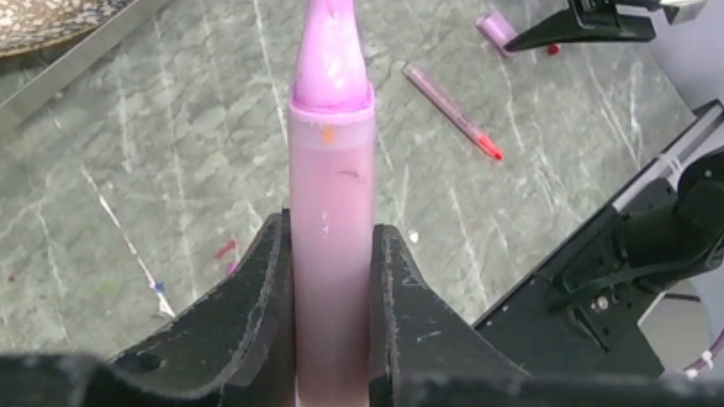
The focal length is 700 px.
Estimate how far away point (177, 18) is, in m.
0.461
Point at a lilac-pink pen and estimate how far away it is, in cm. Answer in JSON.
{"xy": [332, 136], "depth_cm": 10.9}
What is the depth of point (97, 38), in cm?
35.0
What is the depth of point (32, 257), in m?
0.355
